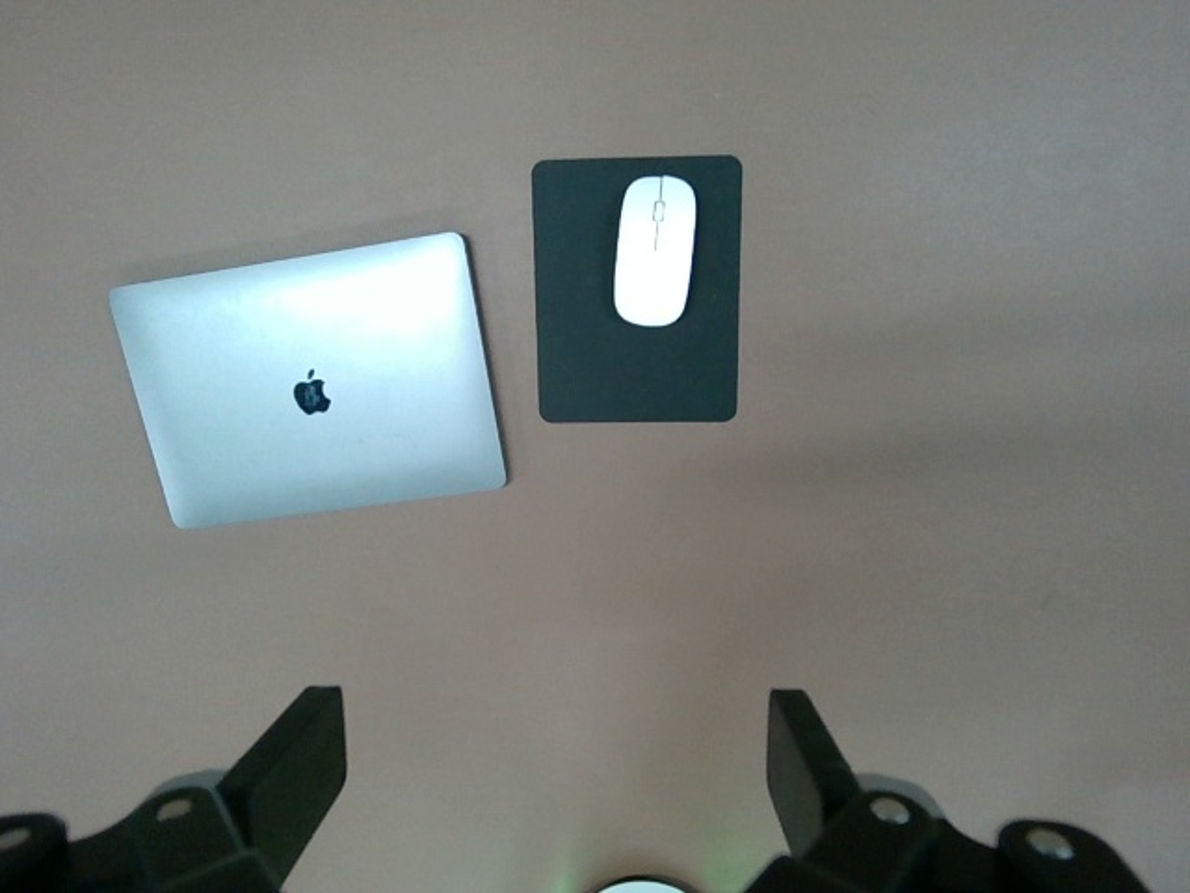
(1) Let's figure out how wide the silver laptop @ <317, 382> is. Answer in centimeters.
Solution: 20.9 cm
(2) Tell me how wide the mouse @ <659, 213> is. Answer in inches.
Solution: 2.3 in
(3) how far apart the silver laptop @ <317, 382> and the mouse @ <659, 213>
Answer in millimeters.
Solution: 311 mm
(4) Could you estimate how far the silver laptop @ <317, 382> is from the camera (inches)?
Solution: 23.6 in
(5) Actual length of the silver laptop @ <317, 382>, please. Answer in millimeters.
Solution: 302 mm
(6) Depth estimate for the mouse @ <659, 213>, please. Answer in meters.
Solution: 0.547 m
